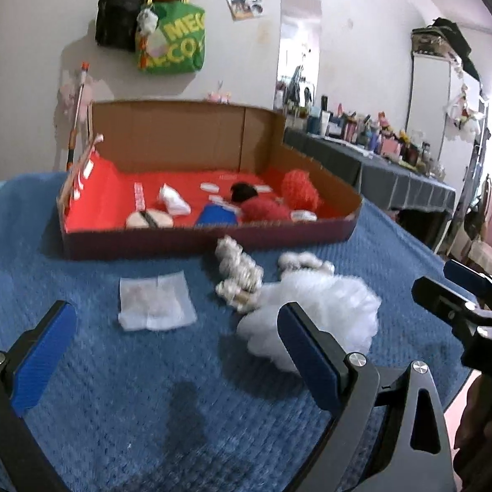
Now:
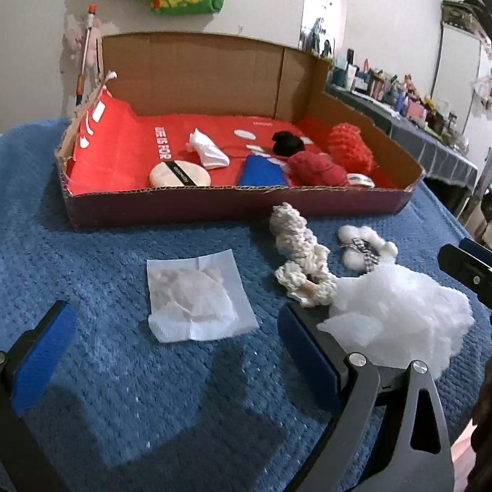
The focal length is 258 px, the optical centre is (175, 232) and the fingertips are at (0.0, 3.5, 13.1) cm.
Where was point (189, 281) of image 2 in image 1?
[149, 293]
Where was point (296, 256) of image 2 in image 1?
[232, 274]
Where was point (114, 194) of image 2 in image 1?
[98, 232]
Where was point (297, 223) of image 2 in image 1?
[234, 250]
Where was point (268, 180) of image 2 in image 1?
[218, 221]
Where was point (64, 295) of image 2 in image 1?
[59, 301]
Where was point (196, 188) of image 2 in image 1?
[158, 229]
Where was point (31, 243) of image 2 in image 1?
[34, 267]
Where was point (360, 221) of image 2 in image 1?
[304, 248]
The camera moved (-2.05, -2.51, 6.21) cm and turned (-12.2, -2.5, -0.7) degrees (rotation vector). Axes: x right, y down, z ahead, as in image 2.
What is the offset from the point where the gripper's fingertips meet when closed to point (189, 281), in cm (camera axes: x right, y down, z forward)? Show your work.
Same point in image 1: (149, 293)
Lens distortion: small
Without the rotation = (149, 293) rotated by (12.2, 2.5, 0.7) degrees = (161, 237)
Parallax in y = 237 − 281 = -44 px
Pixels from centre = 237 − 232 = 5 px
Depth = (focal length × move down − pixels from centre × move ahead) / parallax = (258 × (-2.51) − 5 × 6.21) / (-44) = (-647.58 − 31.05) / (-44) = -678.63 / (-44) = 15.4 cm
Right of the camera = (x − centre x) × depth / focal length = (189 − 175) × 15.4 / 258 = 0.8 cm
Down from the camera = (y − centre y) × depth / focal length = (281 − 232) × 15.4 / 258 = 2.9 cm
Offset = (right, down, depth) − fingertips = (0.8, 2.9, 15.4) − (0.0, 3.5, 13.1) = (0.8, -0.6, 2.3) cm
Is that point where the fingertips would close? no
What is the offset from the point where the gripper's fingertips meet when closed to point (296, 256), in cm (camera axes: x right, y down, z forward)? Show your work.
Same point in image 1: (232, 274)
Lens distortion: too large to triangulate
Estimated depth ≈ 15.6 cm
Right of the camera ≈ 8.0 cm
Down from the camera ≈ 1.6 cm
Offset = (right, down, depth) − fingertips = (8.0, 1.6, 15.6) − (0.0, 3.5, 13.1) = (8.0, -1.9, 2.5) cm
Is that point where the fingertips would close? no
